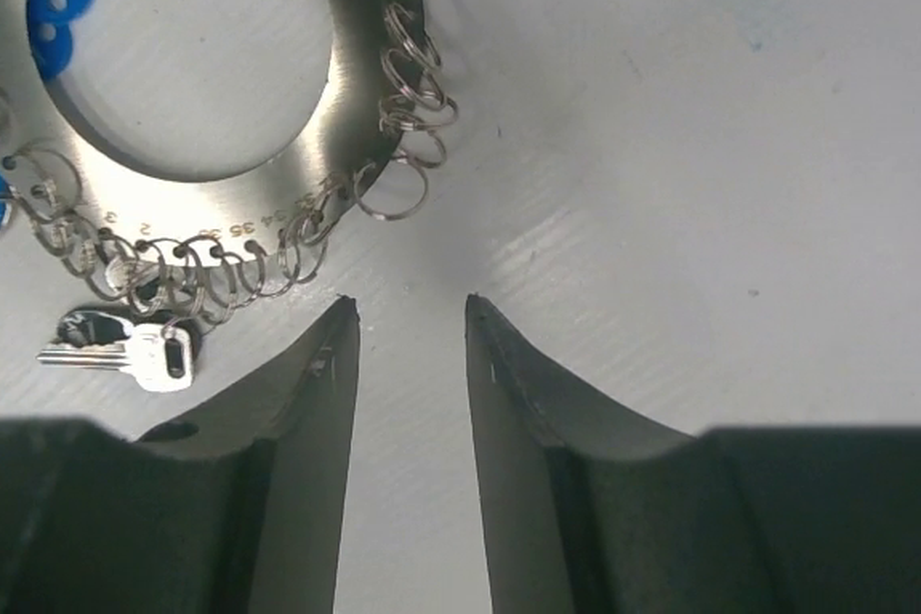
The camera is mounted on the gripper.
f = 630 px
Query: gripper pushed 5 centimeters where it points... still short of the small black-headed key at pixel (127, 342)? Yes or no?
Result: No.
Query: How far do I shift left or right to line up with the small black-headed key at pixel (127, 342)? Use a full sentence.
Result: For the fingers to line up with the small black-headed key at pixel (127, 342), the hand should shift 9.6 centimeters to the left.
